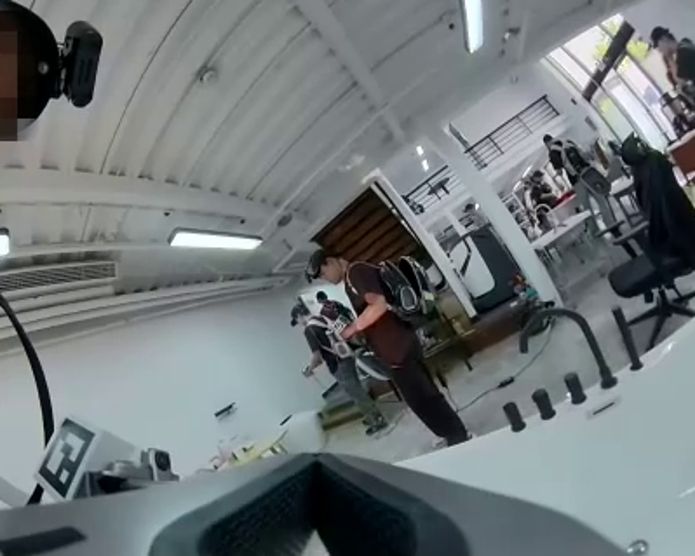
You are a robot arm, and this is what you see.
**Question:** What is the true 3D distance from the point at (425, 373) to the point at (182, 304)? Reply in plain English.
**Answer:** I get 275 cm.

**Question:** In terms of distance from the camera, does the point at (425, 373) exceed the point at (326, 384)?
**Answer:** No.

**Question:** How far does the point at (108, 229) sit from the point at (326, 384)? Reply in plain English.
**Answer:** Best guess: 359 cm.

**Question:** Give the range difference of the point at (373, 185) relative to the point at (182, 304). Reply in plain English.
**Answer:** Roughly 89 cm farther from the camera.

**Question:** What depth does the camera see the point at (424, 386) at? Reply in plain English.
**Answer:** It's roughly 142 cm from the lens.

